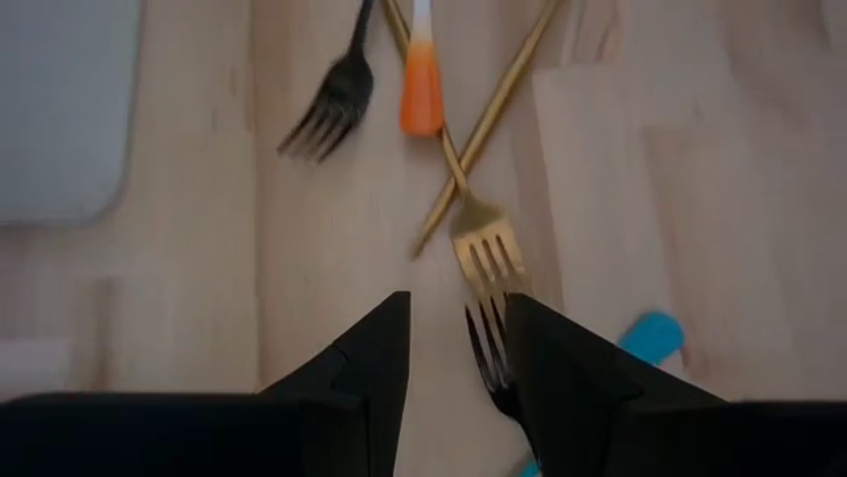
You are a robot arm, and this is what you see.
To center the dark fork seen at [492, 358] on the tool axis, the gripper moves 1.8 centimetres right and 5.4 centimetres down.
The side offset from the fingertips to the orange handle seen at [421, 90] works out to 1.3 centimetres left.
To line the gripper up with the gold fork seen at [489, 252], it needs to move 1.7 centimetres right.
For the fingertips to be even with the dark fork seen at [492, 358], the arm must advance 5.9 centimetres.
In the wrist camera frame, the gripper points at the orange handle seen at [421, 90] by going up.
